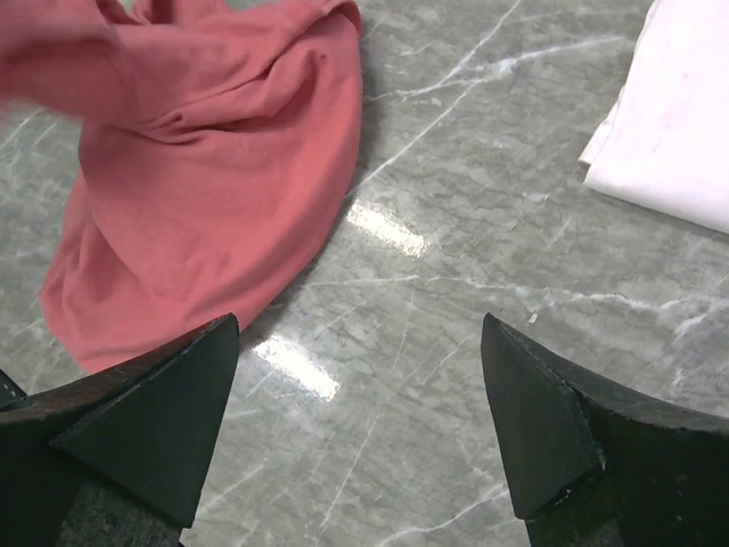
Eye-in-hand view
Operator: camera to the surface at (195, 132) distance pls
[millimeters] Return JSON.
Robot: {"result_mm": 328}
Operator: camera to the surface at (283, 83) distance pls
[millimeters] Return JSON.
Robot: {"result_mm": 317}
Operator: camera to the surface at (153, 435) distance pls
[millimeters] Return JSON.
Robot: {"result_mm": 93}
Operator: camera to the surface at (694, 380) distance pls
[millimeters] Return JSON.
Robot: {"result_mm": 271}
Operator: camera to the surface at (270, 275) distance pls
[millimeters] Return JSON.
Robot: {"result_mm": 323}
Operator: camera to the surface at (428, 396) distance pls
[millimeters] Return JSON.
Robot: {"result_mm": 308}
